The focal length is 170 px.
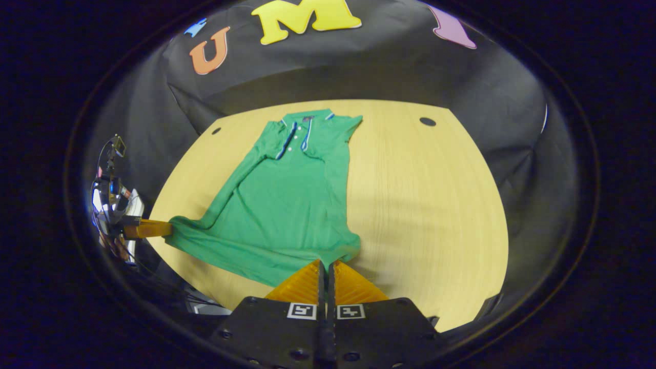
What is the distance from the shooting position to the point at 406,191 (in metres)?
0.286

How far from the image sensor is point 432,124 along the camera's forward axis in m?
0.395

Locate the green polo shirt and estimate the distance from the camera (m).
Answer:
[287, 200], 0.313 m

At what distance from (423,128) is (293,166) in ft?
1.255

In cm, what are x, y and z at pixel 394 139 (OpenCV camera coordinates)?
(16.5, -14.1, 37.4)

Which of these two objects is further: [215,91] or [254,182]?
[215,91]

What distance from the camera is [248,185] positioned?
0.346m

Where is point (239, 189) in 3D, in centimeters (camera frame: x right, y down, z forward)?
(-21.0, 0.1, 34.2)

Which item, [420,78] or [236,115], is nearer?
[420,78]

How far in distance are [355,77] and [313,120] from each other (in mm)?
240

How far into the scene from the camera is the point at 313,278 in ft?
0.332

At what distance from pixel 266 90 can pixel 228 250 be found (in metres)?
0.651

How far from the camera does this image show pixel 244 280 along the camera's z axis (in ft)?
0.722

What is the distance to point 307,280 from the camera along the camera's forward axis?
0.099 m

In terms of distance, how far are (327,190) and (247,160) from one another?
0.798ft

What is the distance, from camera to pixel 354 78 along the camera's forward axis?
0.433m

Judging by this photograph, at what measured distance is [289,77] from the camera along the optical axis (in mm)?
448

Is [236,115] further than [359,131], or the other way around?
[236,115]
